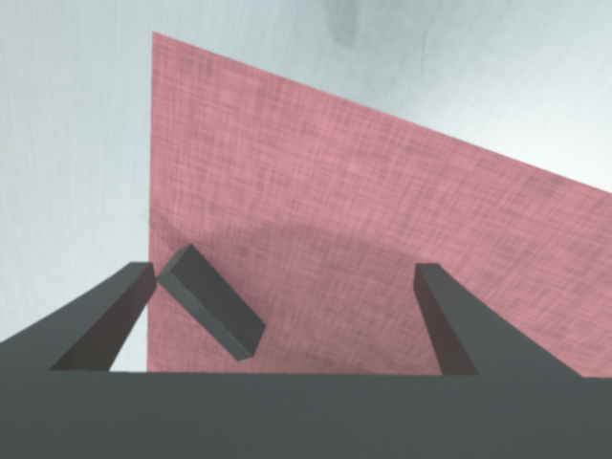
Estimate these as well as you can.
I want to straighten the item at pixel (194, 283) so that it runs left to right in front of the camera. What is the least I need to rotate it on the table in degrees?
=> 55°
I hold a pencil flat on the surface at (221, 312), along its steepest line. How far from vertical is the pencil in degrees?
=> 0°
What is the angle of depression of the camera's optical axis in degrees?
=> 53°
